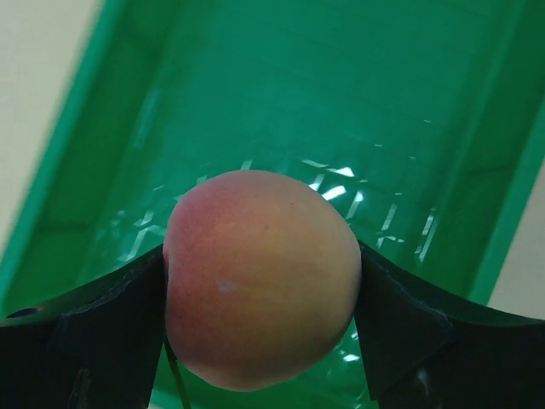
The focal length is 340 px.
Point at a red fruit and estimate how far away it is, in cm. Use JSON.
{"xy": [261, 256], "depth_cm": 10.1}
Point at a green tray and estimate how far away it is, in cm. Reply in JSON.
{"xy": [400, 106], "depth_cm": 24.1}
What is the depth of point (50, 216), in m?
0.180
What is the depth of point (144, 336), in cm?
11.0
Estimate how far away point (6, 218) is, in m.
0.246
